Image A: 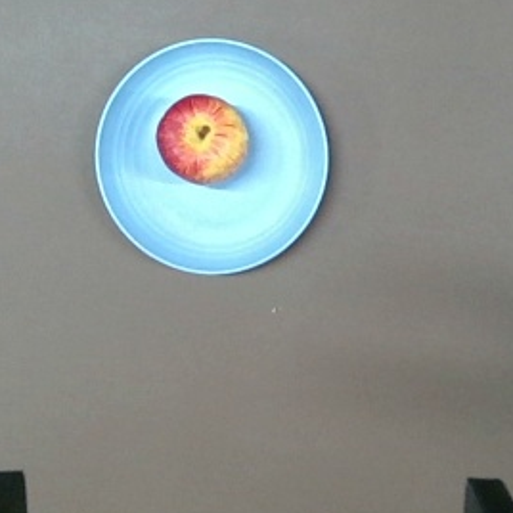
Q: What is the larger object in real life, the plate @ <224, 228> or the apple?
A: The plate
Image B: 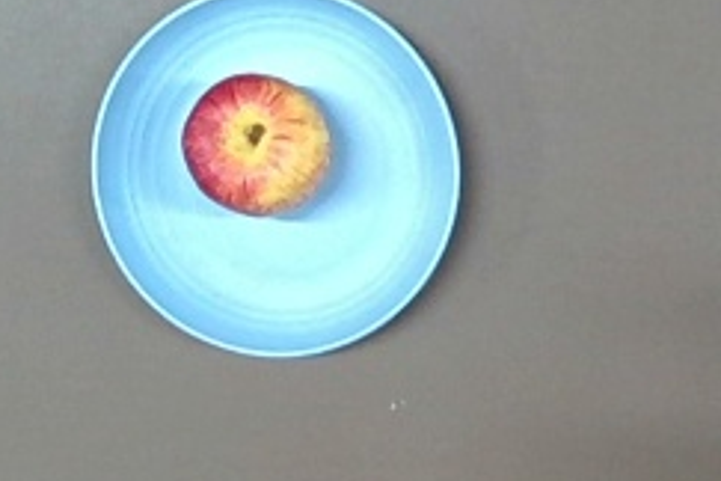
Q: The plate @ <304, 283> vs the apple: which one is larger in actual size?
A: The plate
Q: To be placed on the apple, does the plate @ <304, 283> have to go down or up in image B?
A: Up
